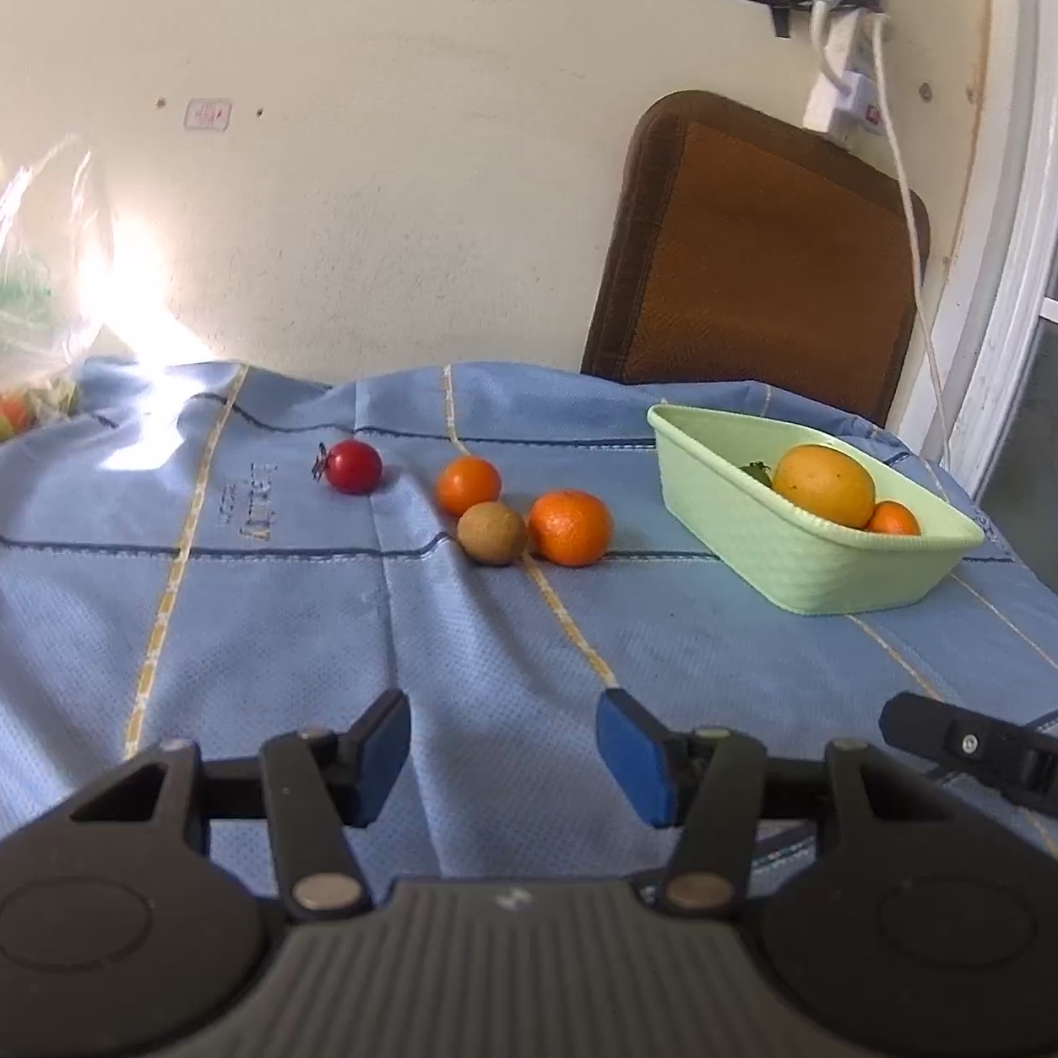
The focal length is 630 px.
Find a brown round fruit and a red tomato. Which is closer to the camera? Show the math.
Brown round fruit: at (490, 530), depth ~ 25.5 cm
Red tomato: at (349, 466), depth ~ 29.5 cm
Comparison: 25.5 < 29.5
Answer: brown round fruit
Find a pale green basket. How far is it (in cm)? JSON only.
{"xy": [814, 565], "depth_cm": 25.4}
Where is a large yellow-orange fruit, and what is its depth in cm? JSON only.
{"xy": [823, 481], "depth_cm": 31.2}
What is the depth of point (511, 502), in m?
0.328
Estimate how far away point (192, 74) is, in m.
0.302
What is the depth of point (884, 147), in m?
0.445
